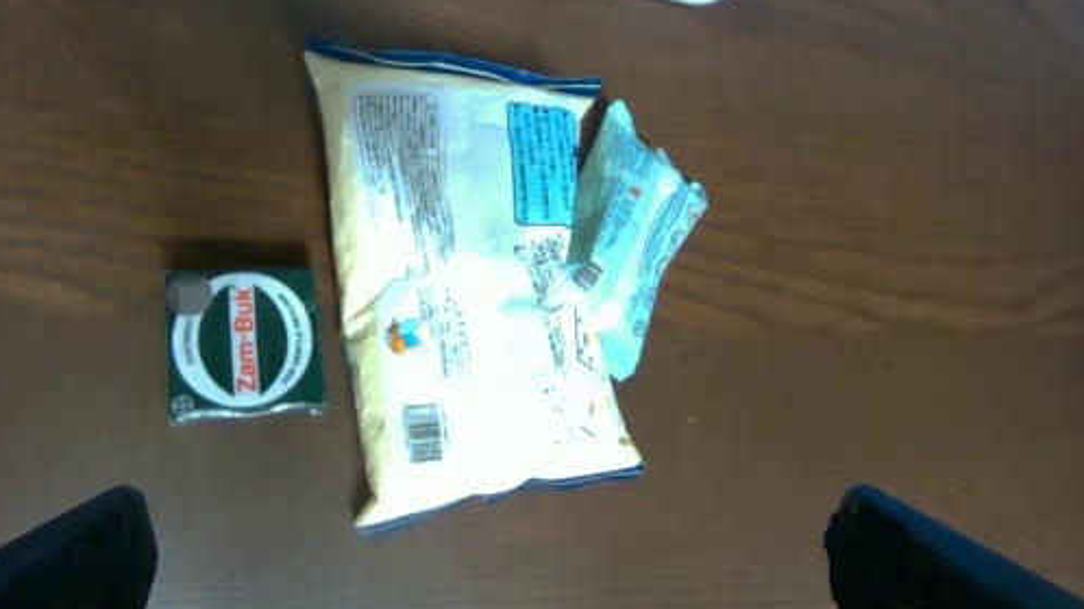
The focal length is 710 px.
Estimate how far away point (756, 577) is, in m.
0.389
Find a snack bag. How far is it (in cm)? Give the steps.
Location: (451, 129)
Endpoints: (450, 57), (499, 492)
Apparent size = sqrt((499 - 450)^2 + (492 - 57)^2) = 438 px
Physical size: about 19.3 cm
Distance = focal length * physical size / apparent size = 710 * 19.3 / 438 = 31.3 cm
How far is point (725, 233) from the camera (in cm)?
41.9
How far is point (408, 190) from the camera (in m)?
0.298
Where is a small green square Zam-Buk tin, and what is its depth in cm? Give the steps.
Location: (244, 312)
Endpoints: (169, 348), (319, 343)
Apparent size = sqrt((319 - 169)^2 + (348 - 343)^2) = 150 px
Physical size: about 5.9 cm
Distance = focal length * physical size / apparent size = 710 * 5.9 / 150 = 27.9 cm
